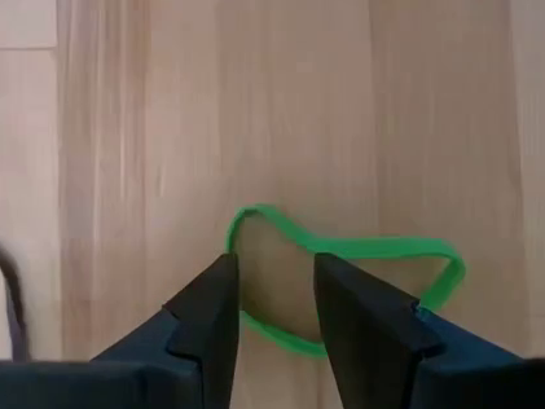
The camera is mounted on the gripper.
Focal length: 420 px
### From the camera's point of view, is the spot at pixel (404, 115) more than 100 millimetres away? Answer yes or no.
yes

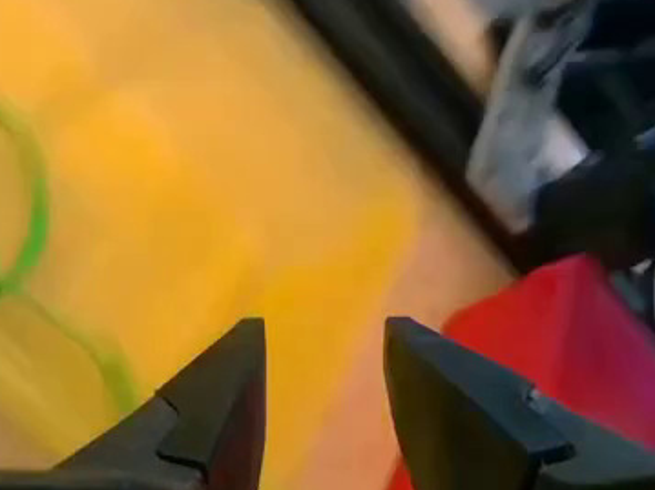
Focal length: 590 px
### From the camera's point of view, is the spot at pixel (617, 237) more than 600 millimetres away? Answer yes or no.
no

